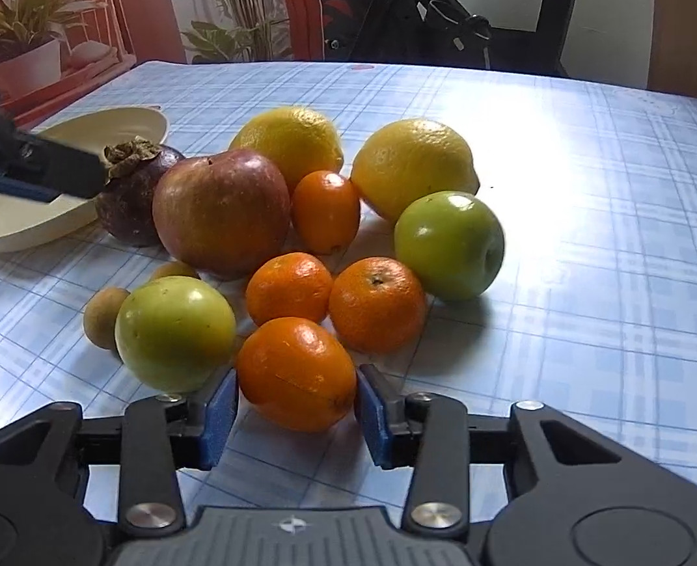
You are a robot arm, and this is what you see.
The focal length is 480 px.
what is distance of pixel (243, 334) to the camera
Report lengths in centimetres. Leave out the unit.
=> 20.6
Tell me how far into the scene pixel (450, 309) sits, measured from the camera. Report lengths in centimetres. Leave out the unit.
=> 20.6
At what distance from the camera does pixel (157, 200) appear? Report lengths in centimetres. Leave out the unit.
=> 20.7
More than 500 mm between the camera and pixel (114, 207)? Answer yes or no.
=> No
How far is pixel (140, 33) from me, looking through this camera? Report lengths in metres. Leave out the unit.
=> 0.829
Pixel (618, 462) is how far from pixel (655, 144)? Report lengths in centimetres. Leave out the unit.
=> 32.0
